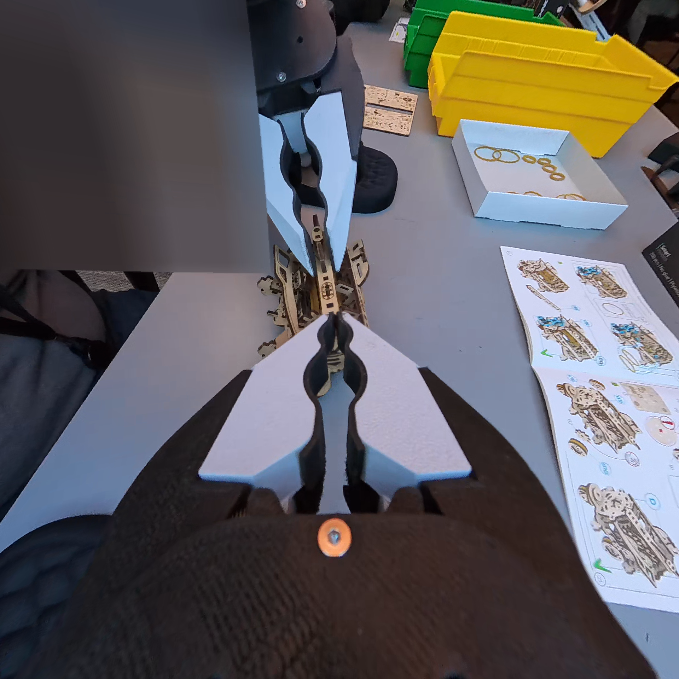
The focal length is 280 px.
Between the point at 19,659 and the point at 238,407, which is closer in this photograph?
the point at 238,407

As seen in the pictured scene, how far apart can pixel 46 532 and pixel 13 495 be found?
0.609ft

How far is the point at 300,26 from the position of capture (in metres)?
0.16

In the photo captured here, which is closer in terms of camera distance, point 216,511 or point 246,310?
point 216,511

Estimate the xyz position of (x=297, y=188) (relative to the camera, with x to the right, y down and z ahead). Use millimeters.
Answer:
(-48, -173, 327)

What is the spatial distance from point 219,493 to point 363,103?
0.673 ft

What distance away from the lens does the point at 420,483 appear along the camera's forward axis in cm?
6.3

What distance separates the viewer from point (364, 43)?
2.308ft

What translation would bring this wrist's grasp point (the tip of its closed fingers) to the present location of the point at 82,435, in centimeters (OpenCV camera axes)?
(-17.0, 7.7, 3.7)

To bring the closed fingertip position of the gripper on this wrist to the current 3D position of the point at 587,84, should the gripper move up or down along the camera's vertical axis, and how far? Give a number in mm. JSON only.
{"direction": "up", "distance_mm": 326}

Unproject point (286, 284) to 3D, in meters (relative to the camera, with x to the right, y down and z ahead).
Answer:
(-0.035, -0.036, 0.187)

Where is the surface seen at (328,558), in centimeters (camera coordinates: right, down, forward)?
(-0.2, 3.7, 4.8)

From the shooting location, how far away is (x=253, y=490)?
0.06m

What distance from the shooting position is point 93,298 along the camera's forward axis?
1.304ft

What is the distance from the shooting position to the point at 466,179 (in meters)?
0.38

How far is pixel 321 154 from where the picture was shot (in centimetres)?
17.0

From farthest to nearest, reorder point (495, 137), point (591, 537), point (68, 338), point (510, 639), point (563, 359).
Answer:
1. point (495, 137)
2. point (68, 338)
3. point (563, 359)
4. point (591, 537)
5. point (510, 639)

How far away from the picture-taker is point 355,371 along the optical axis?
0.10m

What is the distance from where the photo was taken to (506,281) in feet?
0.97

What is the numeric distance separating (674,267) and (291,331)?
0.41 m

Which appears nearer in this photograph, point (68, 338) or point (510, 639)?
point (510, 639)

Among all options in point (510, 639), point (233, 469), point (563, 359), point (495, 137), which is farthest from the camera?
point (495, 137)

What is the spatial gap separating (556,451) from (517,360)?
0.07 meters

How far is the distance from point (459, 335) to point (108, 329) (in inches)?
16.56

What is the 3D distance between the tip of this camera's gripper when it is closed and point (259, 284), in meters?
0.09

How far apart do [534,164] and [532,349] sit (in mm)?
349

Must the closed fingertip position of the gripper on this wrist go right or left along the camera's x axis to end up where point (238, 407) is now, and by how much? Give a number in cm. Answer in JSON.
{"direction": "left", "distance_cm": 2.7}
